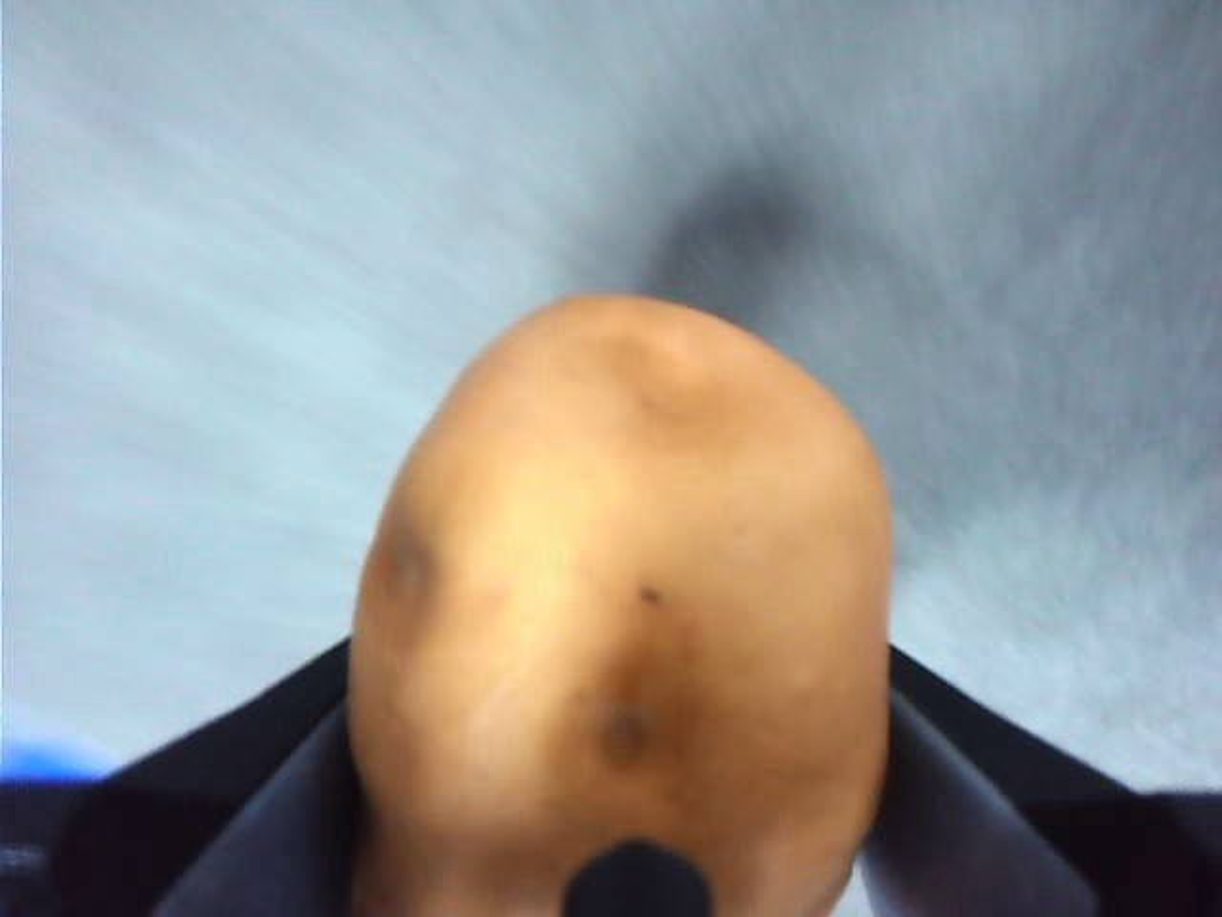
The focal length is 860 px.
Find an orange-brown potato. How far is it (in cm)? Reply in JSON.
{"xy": [621, 629], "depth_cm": 7.2}
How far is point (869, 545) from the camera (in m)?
0.088
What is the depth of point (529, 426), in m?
0.079
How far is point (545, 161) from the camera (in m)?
0.149
